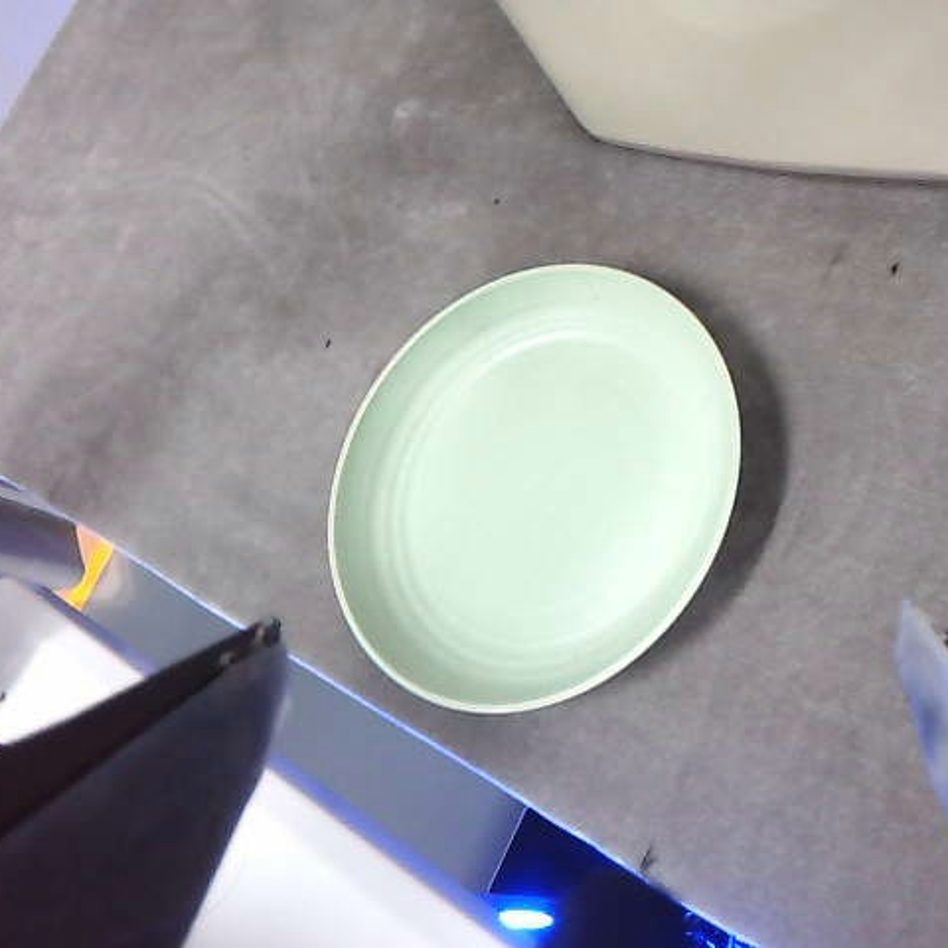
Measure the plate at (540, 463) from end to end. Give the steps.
True span ≈ 19.7 cm
Edge pixels: (402, 684), (664, 292)
Apparent span = sqrt((664 - 402)^2 + (684 - 292)^2) = 471 px
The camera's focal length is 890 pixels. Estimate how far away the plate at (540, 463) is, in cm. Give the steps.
Distance = focal length * true span / apparent span = 890 * 19.7 / 471 = 37.2 cm
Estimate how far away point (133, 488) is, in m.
0.521
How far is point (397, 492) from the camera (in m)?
0.421
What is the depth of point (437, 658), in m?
0.375
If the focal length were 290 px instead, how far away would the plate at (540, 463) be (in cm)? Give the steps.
Distance = focal length * true span / apparent span = 290 * 19.7 / 471 = 12.1 cm
